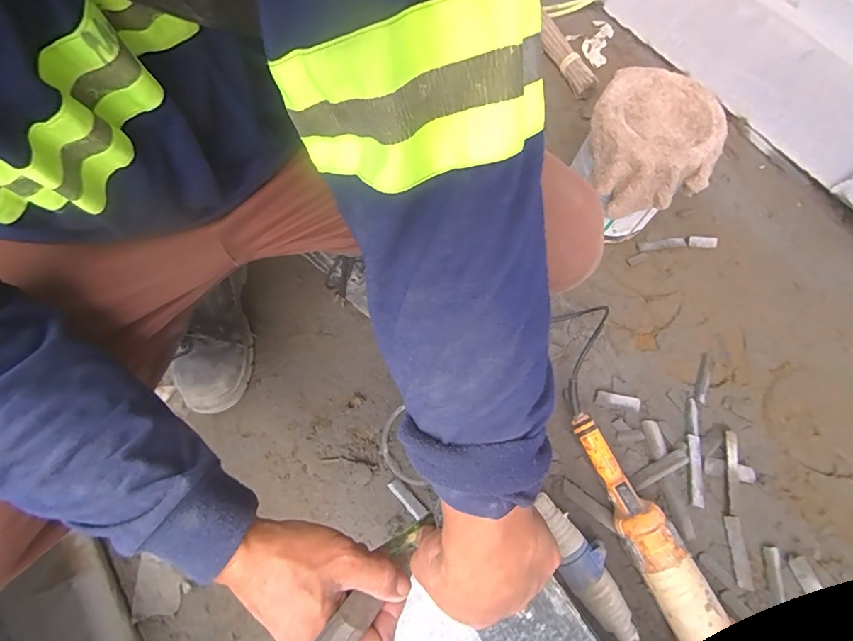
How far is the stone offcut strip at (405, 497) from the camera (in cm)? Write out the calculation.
Endpoints: (391, 480), (423, 517)
Physical size ≈ 7.0 cm
Size in pixels = √((423 - 391)² + (517 - 480)²) = 49 px
Focal length ≈ 420 px
Depth = focal length · physical size / size in pixels = 420 · 7.0 / 49 = 60.0 cm
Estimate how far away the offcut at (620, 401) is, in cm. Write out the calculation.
Endpoints: (595, 395), (640, 405)
Physical size ≈ 7.1 cm
Size in pixels = √((640 - 595)² + (405 - 395)²) = 46 px
Depth = focal length · physical size / size in pixels = 420 · 7.1 / 46 = 64.8 cm
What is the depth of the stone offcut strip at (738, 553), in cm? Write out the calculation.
Endpoints: (730, 515), (747, 590)
Physical size ≈ 10.4 cm
Size in pixels = √((747 - 730)² + (590 - 515)²) = 77 px
Depth = focal length · physical size / size in pixels = 420 · 10.4 / 77 = 56.7 cm
